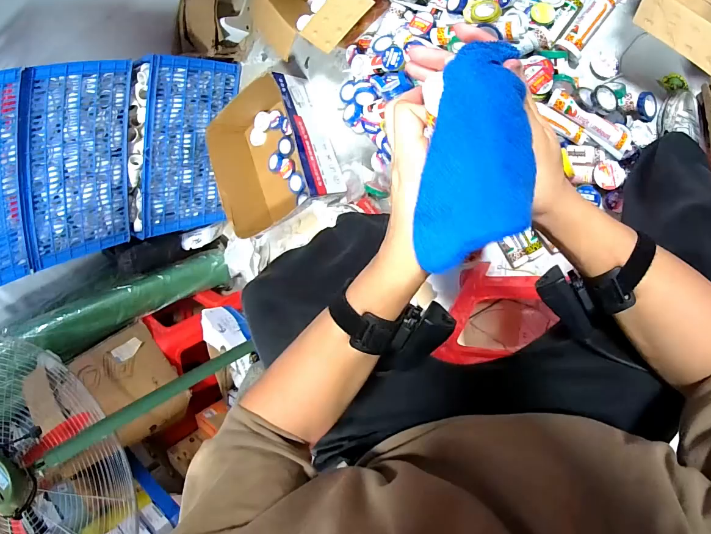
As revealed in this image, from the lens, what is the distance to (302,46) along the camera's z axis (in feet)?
3.841

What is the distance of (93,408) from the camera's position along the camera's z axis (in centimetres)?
77.5

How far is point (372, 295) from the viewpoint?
0.979ft

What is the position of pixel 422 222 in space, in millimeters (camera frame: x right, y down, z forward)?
(41, -28, 229)

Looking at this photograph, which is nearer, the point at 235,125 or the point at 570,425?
the point at 570,425

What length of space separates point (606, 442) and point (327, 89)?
1.220 meters

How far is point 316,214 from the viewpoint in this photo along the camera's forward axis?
4.130 ft

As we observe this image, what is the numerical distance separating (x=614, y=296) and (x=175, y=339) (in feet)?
4.761

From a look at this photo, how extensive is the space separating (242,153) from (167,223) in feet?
1.273

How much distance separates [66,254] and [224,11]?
1.094 metres

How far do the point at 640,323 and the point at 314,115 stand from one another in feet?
3.624

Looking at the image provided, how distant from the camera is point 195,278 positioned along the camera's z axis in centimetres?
148.7

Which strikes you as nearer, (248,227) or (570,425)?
(570,425)

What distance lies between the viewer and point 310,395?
319 mm

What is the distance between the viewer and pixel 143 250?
131.6 centimetres

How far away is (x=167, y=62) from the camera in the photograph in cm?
108.9

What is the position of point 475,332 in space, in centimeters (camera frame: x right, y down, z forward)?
(34.0, 18.6, 102.3)

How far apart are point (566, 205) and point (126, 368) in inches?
52.31

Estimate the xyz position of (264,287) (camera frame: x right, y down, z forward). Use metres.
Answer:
(-0.166, 0.035, 0.667)

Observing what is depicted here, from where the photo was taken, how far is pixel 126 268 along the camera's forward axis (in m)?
1.271
